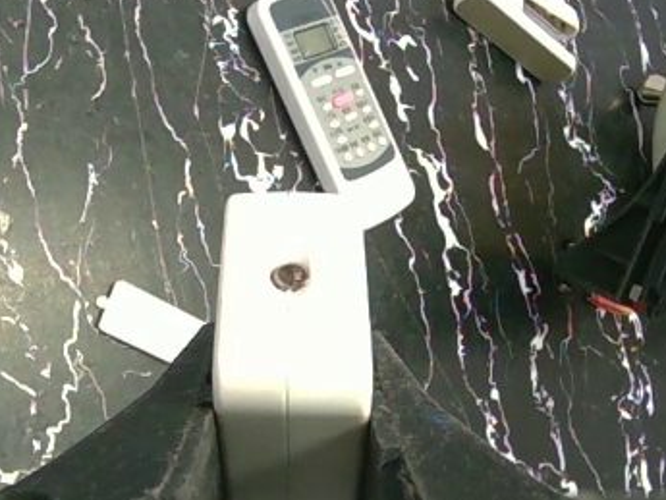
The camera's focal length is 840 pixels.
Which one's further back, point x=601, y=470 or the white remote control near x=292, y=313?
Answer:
It's point x=601, y=470.
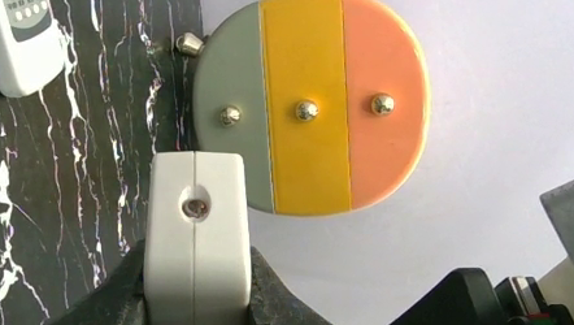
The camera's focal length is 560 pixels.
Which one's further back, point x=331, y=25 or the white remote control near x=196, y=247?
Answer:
It's point x=331, y=25.
